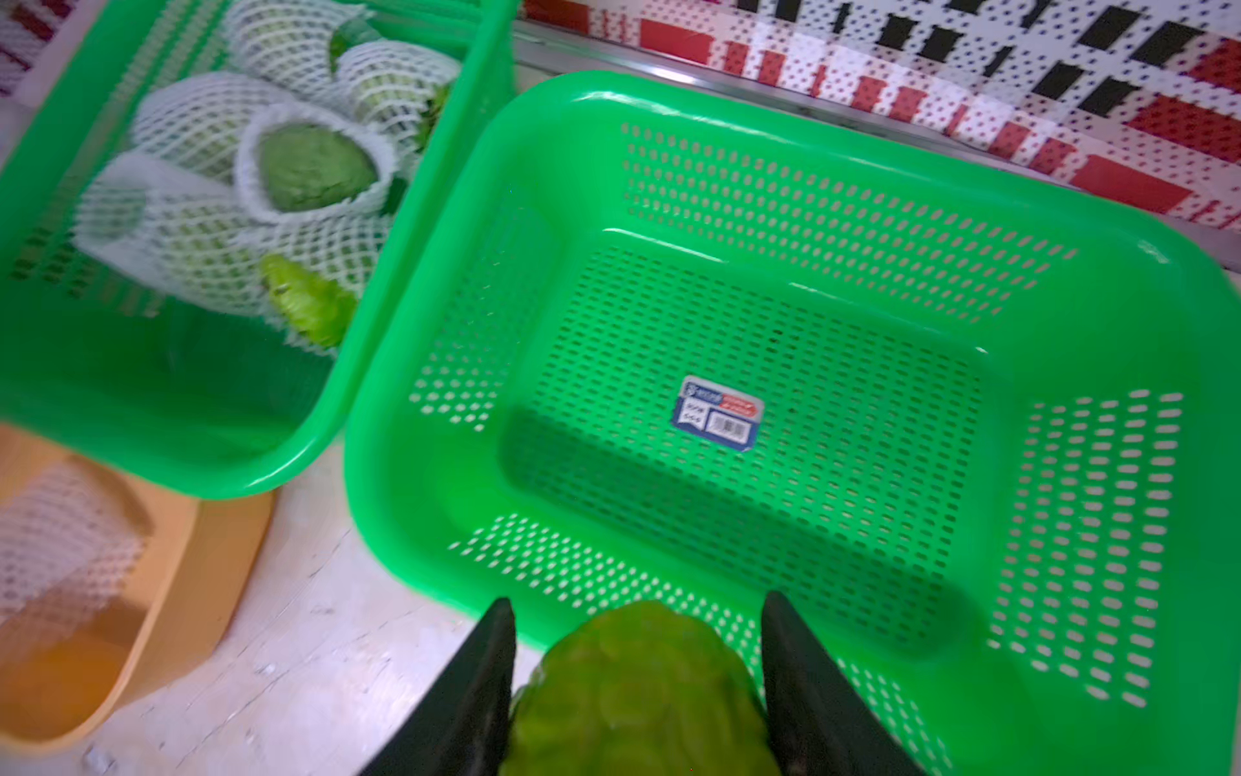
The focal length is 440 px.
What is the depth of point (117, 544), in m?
0.292
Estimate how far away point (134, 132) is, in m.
0.283
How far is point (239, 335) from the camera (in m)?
0.333
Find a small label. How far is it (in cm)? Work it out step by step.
Pixel: (717, 413)
Edges: (677, 399), (758, 428)
Size in the image = √((758 - 677)² + (428 - 399)²) = 86 px
True size ≈ 5.5 cm
Distance from the camera = focal length · true size / size in the image = 440 · 5.5 / 86 = 28.1 cm
